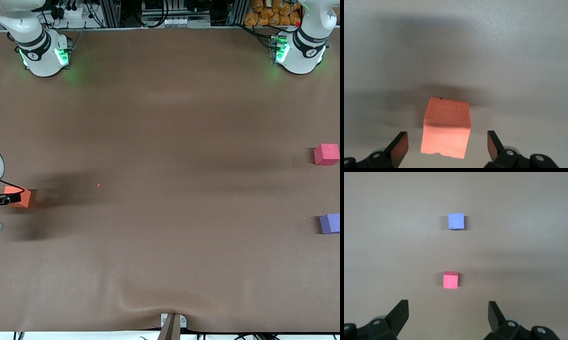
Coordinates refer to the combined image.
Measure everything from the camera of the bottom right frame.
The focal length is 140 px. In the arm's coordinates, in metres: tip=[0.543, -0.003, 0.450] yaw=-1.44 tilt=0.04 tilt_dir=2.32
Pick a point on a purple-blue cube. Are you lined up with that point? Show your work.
Purple-blue cube: at (456, 221)
Going straight down, the gripper lands at: (458, 260)
Offset right in the picture ≈ -0.003 m
Offset up in the picture ≈ 0.163 m
Picture right, in the arm's axes = (cos(yaw), sin(yaw)) = (cos(-1.44), sin(-1.44)) = (0.130, -0.991)
Picture up, in the arm's axes = (-sin(yaw), cos(yaw)) = (0.991, 0.130)
Move = offset right × picture right + offset up × picture up = -0.003 × (0.130, -0.991) + 0.163 × (0.991, 0.130) = (0.161, 0.024) m
New position = tip + move = (0.543, -0.003) + (0.161, 0.024) = (0.704, 0.021) m
Length of the move = √(0.161² + 0.024²) = 0.163 m
Lined up (within 0.02 m)? 0.163 ≥ 0.02, so no
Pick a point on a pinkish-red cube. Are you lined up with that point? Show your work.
Pinkish-red cube: at (450, 280)
Going straight down, the gripper lands at: (458, 260)
Offset right in the picture ≈ -0.032 m
Offset up in the picture ≈ -0.080 m
Picture right, in the arm's axes = (cos(yaw), sin(yaw)) = (cos(-1.44), sin(-1.44)) = (0.130, -0.991)
Picture up, in the arm's axes = (-sin(yaw), cos(yaw)) = (0.991, 0.130)
Move = offset right × picture right + offset up × picture up = -0.032 × (0.130, -0.991) + (-0.080) × (0.991, 0.130) = (-0.083, 0.021) m
New position = tip + move = (0.543, -0.003) + (-0.083, 0.021) = (0.460, 0.018) m
Length of the move = √((-0.083)² + 0.021²) = 0.086 m
Lined up (within 0.02 m)? 0.086 ≥ 0.02, so no
